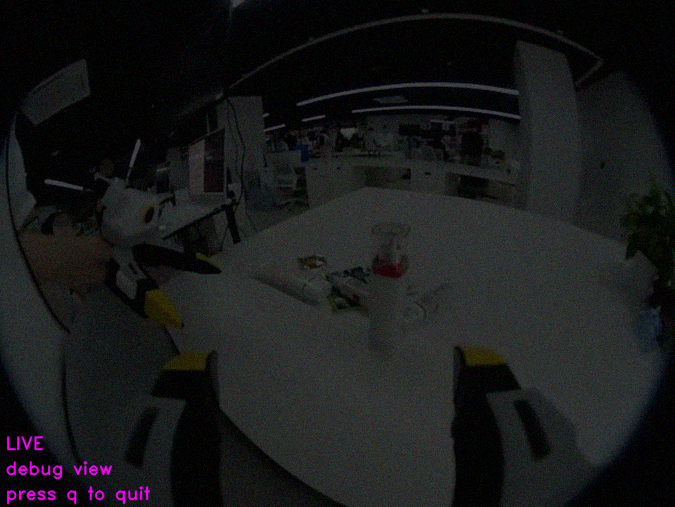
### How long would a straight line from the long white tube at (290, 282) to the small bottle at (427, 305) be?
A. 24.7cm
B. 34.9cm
A

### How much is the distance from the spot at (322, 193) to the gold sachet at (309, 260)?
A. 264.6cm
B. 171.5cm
A

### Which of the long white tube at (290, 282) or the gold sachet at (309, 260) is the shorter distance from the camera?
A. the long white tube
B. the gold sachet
A

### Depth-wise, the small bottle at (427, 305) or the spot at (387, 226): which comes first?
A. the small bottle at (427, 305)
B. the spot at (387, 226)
B

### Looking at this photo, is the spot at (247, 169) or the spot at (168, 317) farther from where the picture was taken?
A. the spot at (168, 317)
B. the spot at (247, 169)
B

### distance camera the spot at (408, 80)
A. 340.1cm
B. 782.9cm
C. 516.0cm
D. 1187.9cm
A

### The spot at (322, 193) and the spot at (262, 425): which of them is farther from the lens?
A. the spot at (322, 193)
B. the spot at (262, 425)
A

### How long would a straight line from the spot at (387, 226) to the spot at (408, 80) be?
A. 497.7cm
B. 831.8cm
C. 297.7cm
A

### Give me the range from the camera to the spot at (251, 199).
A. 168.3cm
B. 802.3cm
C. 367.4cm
C

